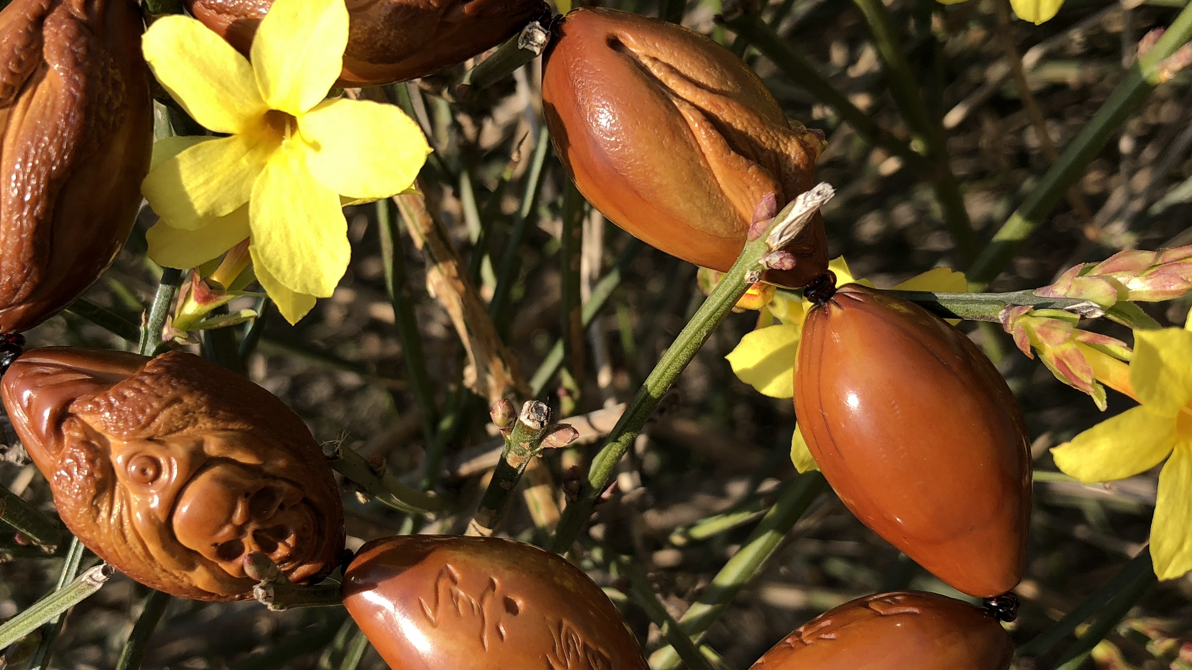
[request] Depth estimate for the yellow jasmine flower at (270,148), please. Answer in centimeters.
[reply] about 12.5 cm
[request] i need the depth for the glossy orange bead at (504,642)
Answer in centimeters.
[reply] about 11.7 cm
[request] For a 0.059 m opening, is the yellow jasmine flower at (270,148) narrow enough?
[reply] yes
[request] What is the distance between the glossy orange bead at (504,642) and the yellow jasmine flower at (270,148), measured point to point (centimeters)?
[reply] about 4.4 cm
